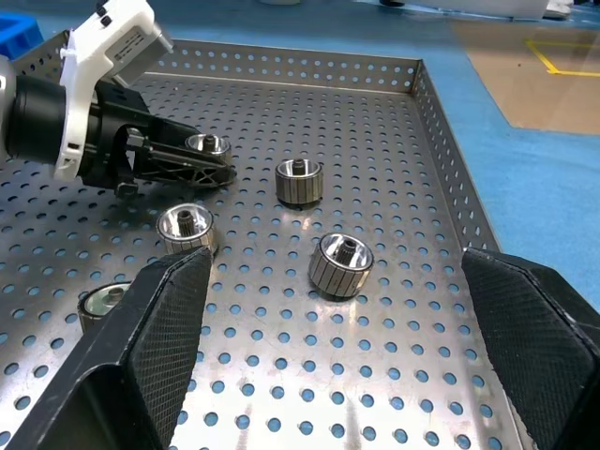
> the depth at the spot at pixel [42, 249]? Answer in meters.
About 0.241 m from the camera.
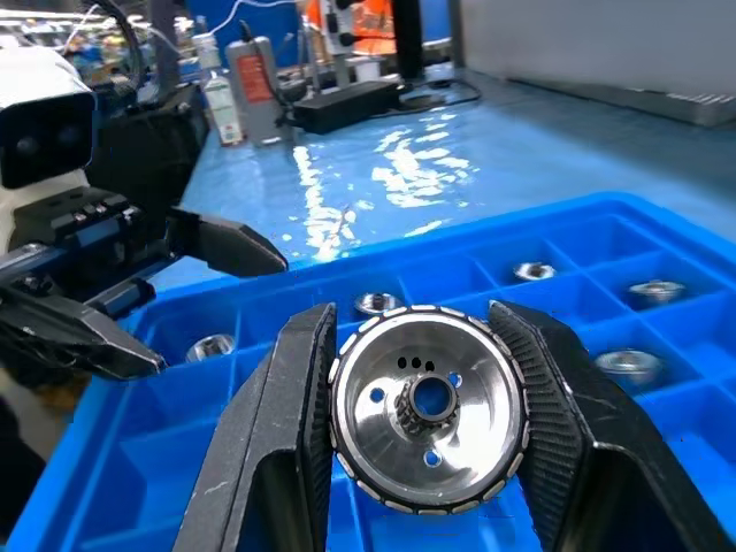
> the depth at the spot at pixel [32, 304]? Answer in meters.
About 0.166 m from the camera.
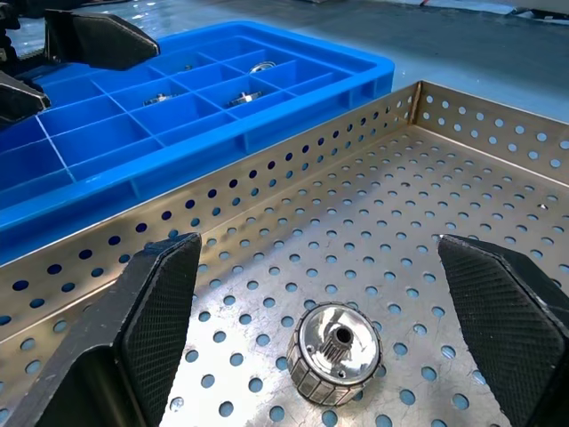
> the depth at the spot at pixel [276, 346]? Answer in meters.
About 0.165 m from the camera.
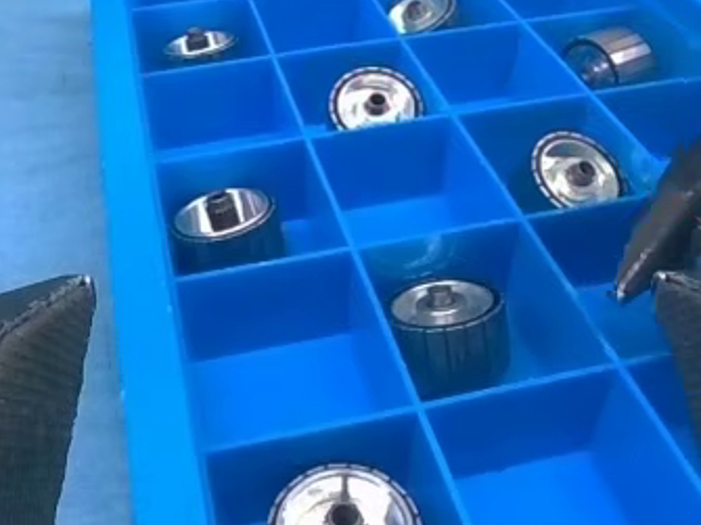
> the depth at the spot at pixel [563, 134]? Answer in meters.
About 0.288 m from the camera.
